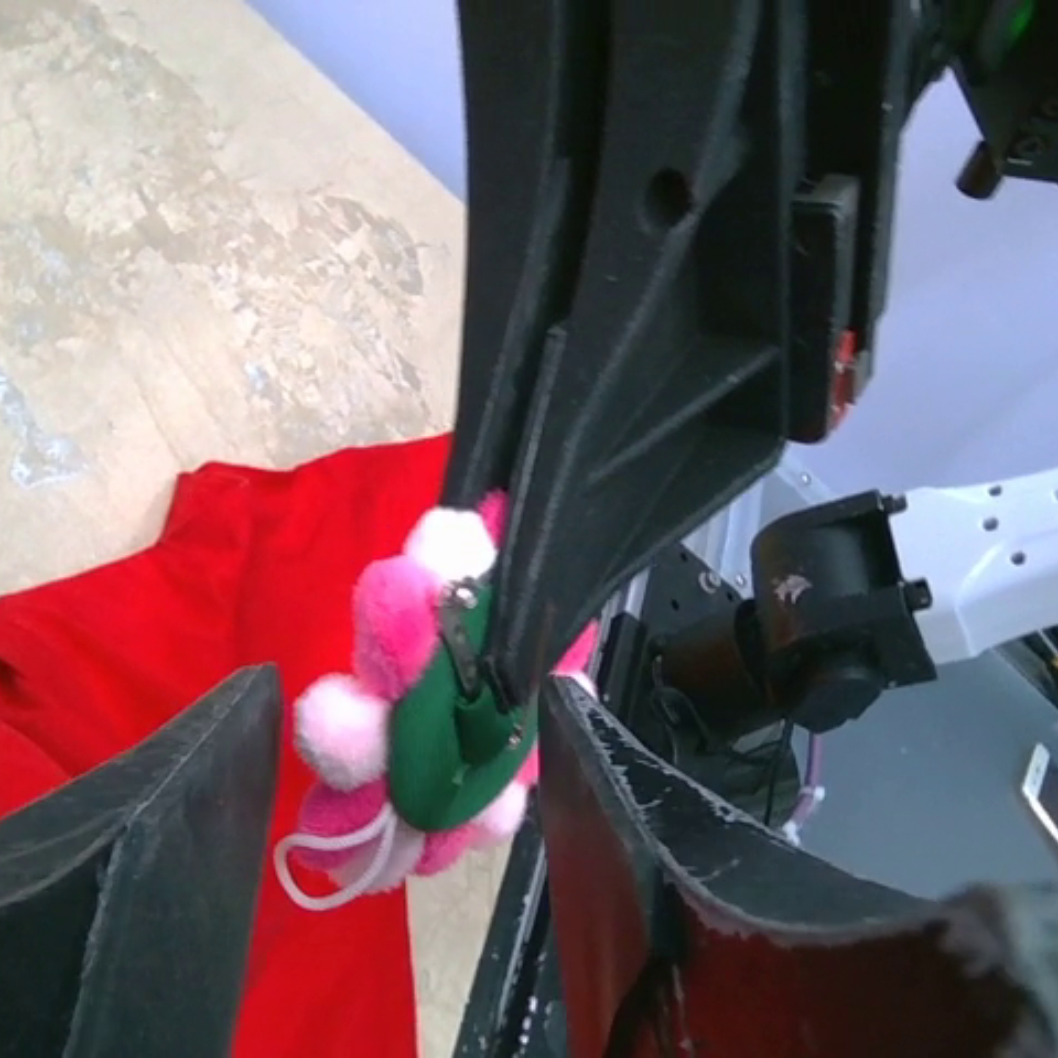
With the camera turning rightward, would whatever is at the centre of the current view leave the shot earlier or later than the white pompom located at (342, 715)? later
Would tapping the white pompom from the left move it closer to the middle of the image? yes
